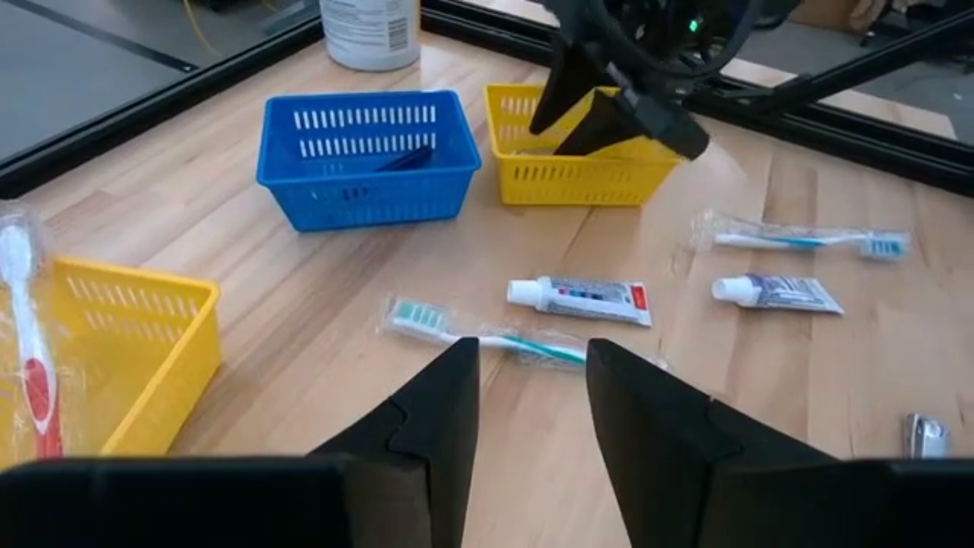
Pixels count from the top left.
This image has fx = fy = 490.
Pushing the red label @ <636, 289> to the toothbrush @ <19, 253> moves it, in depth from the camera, closer
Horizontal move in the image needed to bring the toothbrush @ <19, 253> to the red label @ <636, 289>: right.
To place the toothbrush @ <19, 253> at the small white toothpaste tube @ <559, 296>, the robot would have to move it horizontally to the right in the image.
